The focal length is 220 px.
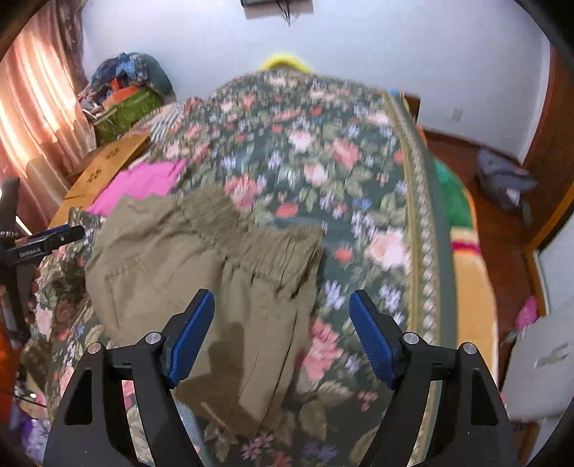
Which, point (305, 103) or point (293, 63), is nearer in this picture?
point (305, 103)

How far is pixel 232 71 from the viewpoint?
3.893 ft

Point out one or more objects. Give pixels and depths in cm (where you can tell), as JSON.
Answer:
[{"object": "wooden floor", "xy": [502, 223]}, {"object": "pants", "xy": [201, 259], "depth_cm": 18.7}]

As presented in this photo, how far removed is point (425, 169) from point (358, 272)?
0.686 ft

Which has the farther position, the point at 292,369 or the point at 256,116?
the point at 256,116

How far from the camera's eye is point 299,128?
1.093 feet

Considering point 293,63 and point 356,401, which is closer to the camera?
point 356,401

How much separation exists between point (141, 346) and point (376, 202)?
0.288m

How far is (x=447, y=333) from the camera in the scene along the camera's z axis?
16.5 centimetres

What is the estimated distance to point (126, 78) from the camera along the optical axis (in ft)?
3.238

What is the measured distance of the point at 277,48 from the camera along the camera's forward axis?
3.334 ft

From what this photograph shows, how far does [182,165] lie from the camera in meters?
0.376

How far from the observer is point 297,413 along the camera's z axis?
4.79 inches

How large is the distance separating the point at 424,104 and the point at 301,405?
173.3cm

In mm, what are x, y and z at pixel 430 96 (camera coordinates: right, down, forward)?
(1025, -972, 1014)

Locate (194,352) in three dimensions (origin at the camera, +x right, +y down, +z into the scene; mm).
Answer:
(-36, 48, 80)

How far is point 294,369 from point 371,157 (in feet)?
0.987

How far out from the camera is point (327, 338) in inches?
6.88
